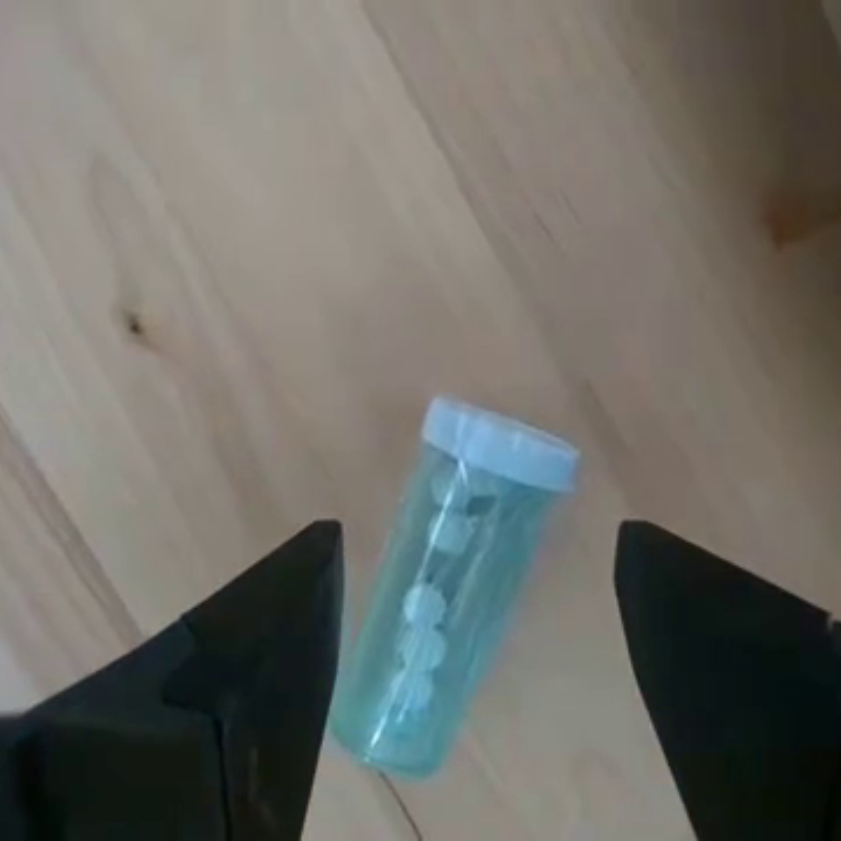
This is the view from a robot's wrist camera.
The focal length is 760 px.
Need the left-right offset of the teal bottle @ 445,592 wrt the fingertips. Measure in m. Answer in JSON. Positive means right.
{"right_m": -0.006}

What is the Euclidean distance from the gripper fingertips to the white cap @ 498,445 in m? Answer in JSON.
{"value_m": 0.023}

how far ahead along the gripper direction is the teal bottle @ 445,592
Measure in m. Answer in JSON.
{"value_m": 0.019}

